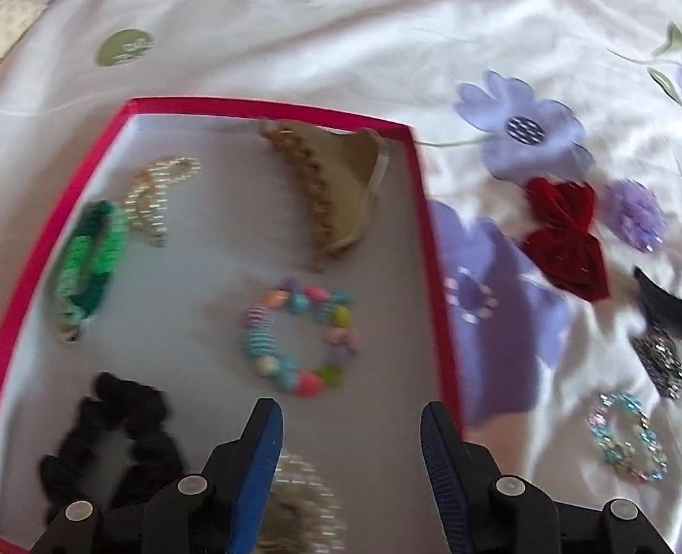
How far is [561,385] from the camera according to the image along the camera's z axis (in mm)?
210

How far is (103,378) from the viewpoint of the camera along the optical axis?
0.469 feet

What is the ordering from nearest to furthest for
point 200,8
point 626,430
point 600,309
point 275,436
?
point 275,436
point 626,430
point 600,309
point 200,8

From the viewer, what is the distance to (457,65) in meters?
0.360

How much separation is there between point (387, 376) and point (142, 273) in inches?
5.48

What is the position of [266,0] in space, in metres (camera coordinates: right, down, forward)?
(-0.077, -0.283, 0.329)

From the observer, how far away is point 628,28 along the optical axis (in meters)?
0.369

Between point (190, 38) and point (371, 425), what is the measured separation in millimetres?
356

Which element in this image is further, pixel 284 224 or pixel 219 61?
pixel 219 61

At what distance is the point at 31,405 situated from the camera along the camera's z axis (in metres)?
0.139

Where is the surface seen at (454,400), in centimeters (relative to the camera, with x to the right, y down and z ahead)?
(5.0, 5.4, 16.4)

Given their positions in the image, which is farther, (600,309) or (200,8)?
(200,8)

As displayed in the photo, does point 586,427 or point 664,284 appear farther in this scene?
point 664,284

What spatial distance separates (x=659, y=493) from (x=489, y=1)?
0.497 metres

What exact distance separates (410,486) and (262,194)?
0.186 metres

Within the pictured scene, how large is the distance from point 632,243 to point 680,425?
17.7cm

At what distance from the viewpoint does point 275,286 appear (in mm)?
208

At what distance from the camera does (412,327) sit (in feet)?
0.679

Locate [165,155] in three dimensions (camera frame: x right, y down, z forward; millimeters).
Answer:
(-121, -86, 248)

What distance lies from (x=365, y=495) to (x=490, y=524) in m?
0.101

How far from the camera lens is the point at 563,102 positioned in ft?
1.243

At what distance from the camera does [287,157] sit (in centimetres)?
25.0

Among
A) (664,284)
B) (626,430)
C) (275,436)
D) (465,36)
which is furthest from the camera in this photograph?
(465,36)
